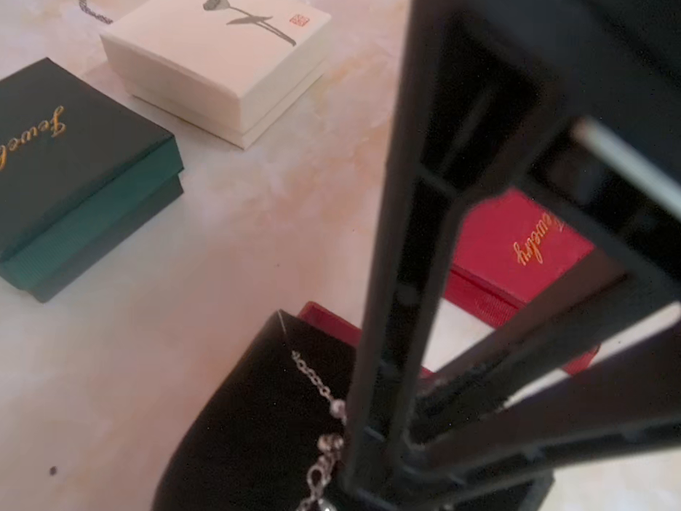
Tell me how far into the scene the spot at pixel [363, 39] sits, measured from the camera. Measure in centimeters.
35.1cm
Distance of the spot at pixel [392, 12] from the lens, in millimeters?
374mm
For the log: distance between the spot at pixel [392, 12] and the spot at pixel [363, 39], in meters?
0.042m
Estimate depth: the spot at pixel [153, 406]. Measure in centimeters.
19.1cm
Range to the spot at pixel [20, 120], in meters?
0.232m
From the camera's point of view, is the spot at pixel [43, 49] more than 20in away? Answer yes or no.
no
